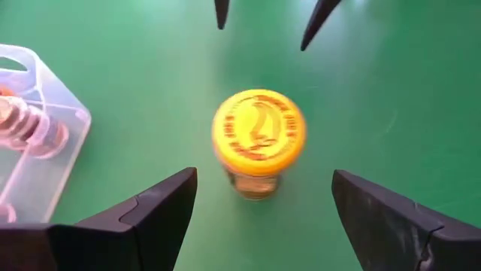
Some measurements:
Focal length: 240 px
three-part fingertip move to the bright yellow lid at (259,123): Left 0.0 inches, up 0.6 inches, forward 1.5 inches
